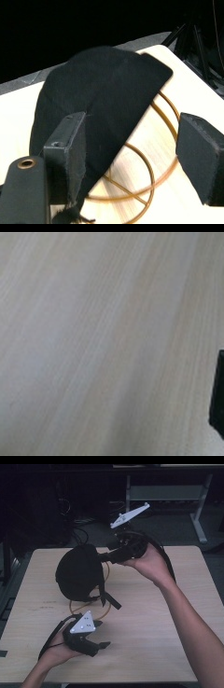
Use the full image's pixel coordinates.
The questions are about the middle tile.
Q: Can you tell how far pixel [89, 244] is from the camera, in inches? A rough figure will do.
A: The depth is 10 in.
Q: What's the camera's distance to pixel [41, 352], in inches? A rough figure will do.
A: Maybe 8 in.
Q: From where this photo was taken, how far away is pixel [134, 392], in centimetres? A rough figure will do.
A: About 18 cm from the camera.
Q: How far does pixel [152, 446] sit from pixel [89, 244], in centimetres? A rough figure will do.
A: Best guess: 14 cm.
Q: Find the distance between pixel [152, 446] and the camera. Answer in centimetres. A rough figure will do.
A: Roughly 17 cm.
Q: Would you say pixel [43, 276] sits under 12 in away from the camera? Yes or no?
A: Yes
